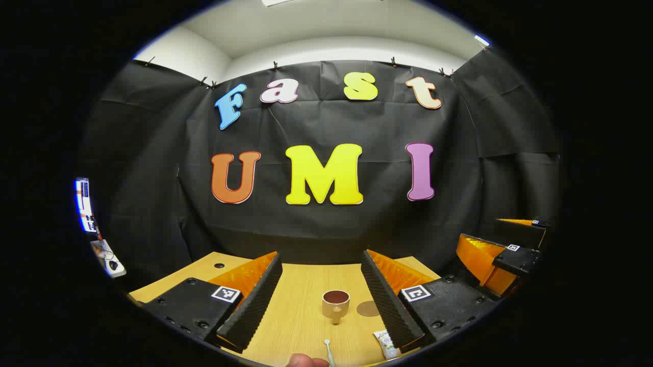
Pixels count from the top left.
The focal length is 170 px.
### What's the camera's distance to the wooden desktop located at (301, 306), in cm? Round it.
38 cm.

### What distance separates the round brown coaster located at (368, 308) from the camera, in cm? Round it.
35 cm.

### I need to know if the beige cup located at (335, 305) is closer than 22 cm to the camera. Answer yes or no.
No.

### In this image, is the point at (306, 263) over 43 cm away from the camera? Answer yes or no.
Yes.

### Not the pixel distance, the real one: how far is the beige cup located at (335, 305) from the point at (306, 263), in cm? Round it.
47 cm.

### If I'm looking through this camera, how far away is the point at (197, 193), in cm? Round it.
73 cm.

